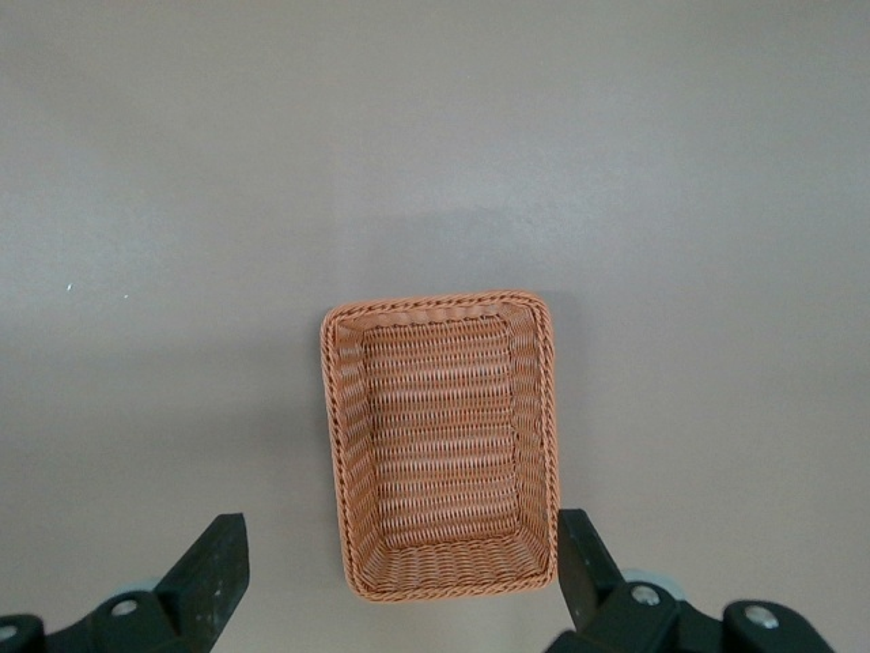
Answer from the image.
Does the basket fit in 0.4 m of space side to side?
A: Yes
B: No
A

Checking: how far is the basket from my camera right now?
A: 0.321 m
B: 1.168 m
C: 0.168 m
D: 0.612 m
D

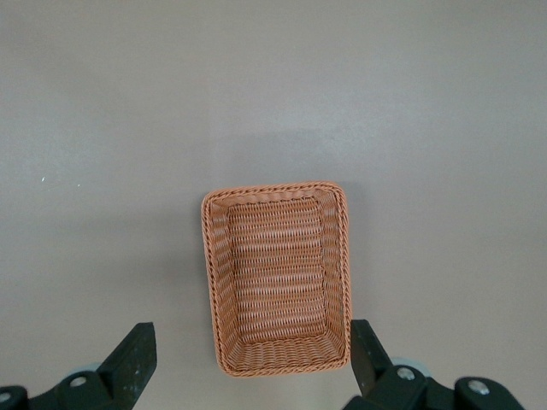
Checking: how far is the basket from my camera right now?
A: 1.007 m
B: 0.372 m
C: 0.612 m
C

